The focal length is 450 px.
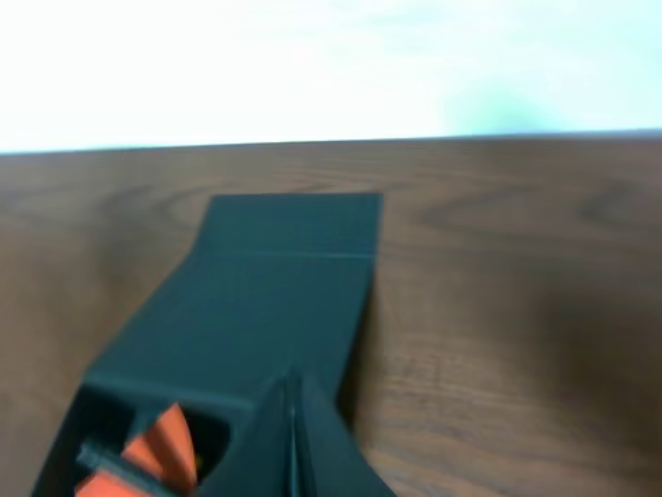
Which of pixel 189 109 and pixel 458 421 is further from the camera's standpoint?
pixel 189 109

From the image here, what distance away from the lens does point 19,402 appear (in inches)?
16.59

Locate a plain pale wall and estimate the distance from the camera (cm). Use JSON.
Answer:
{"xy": [266, 69], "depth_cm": 43.8}

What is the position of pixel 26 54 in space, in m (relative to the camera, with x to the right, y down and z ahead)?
(-0.343, -0.219, 0.471)

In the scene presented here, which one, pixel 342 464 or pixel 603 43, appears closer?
pixel 342 464

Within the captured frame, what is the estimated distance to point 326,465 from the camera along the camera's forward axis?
60 mm

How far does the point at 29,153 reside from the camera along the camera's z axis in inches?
25.43

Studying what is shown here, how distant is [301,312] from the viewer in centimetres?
37.7

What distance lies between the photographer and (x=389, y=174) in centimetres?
46.9

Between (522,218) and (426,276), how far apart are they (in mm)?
100

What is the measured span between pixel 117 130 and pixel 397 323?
0.437m

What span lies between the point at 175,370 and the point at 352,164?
10.97 inches

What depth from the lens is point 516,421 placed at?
1.077 ft

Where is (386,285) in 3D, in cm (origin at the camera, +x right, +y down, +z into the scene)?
(4.9, 3.2, 40.5)

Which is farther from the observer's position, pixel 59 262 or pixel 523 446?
pixel 59 262

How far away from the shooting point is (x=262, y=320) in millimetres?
373

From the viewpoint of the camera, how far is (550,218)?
1.328 ft

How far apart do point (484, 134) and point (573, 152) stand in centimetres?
8.1
